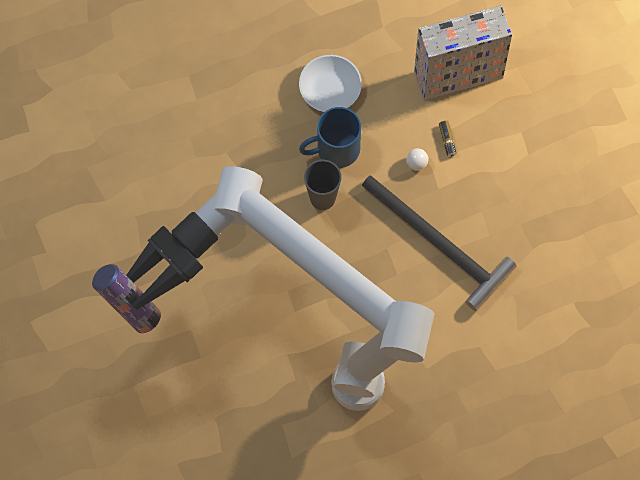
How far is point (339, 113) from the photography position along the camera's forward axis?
3592 mm

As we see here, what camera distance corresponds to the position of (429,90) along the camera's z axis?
364.5 cm

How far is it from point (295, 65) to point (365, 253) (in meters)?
0.388

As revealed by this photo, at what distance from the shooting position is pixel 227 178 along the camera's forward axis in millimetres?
3329

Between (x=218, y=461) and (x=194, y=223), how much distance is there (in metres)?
0.439

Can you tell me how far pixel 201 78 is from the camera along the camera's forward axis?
369.9 cm

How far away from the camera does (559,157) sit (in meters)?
3.646

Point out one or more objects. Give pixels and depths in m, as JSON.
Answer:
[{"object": "battery", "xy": [447, 138], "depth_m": 3.639}, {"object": "ball", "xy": [417, 159], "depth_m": 3.605}]

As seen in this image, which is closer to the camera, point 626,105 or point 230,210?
point 230,210

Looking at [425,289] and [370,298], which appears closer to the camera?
[370,298]

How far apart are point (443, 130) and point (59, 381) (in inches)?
32.49

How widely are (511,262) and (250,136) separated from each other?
0.530 meters

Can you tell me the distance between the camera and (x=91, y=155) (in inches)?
143.75

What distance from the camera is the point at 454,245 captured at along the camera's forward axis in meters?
3.570

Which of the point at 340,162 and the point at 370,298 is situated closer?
the point at 370,298

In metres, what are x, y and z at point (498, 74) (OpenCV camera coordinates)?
(0.327, -0.303, 3.670)

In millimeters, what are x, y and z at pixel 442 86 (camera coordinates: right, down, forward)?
(223, -279, 3645)

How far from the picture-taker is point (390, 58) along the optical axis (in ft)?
12.174
